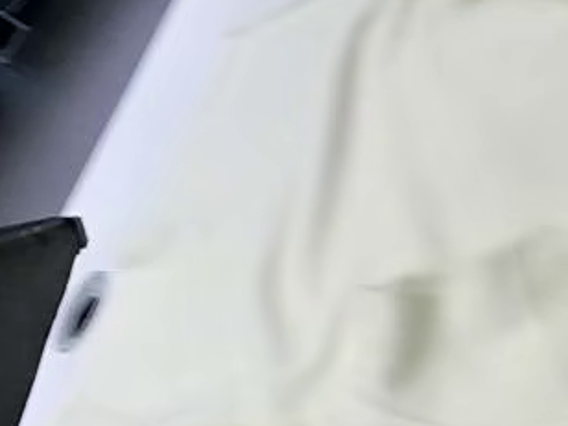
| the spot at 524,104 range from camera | 22 centimetres. |
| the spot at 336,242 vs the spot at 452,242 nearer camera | The spot at 452,242. |
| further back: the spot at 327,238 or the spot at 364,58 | The spot at 364,58. |
